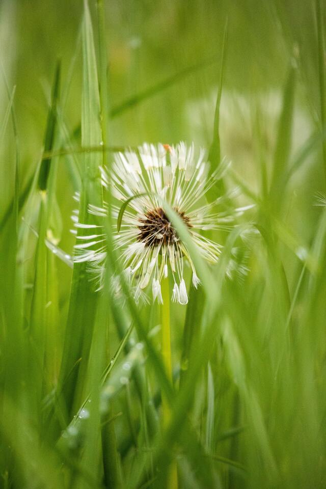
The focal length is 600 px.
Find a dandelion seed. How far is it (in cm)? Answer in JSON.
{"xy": [152, 220], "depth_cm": 15.7}
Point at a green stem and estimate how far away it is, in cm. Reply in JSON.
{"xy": [166, 345], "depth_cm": 13.8}
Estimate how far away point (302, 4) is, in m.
0.190
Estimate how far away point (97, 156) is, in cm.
14.9
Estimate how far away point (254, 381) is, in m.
0.125
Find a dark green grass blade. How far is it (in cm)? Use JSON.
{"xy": [283, 140], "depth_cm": 15.6}
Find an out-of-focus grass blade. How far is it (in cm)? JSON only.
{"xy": [216, 128], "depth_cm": 14.5}
